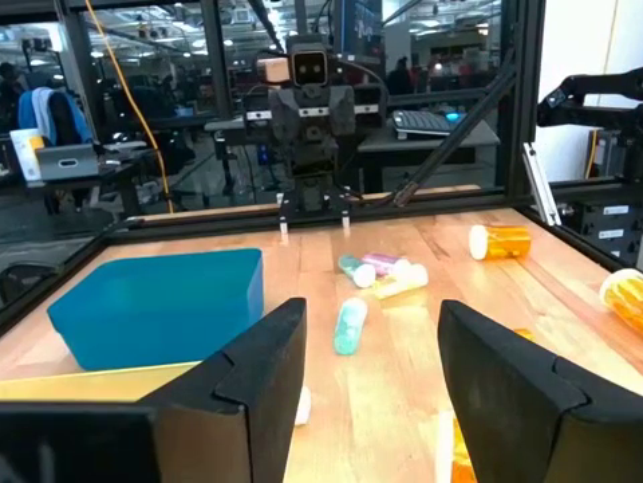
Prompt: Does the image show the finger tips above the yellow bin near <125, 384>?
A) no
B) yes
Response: B

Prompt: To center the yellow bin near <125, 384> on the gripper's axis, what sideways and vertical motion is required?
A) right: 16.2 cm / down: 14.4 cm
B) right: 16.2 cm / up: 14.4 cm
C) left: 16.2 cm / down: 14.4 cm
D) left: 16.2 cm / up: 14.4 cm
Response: C

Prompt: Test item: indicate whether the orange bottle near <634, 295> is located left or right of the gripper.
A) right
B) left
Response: A

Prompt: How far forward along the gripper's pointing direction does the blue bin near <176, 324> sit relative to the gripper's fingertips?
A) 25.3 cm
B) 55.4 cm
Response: A

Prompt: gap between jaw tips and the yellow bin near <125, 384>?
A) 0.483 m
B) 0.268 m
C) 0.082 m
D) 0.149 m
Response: B

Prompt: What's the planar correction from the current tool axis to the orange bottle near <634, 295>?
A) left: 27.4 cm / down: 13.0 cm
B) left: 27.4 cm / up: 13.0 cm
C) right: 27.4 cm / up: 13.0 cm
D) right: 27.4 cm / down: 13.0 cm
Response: D

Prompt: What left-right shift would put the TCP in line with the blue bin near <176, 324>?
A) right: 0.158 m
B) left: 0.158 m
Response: B

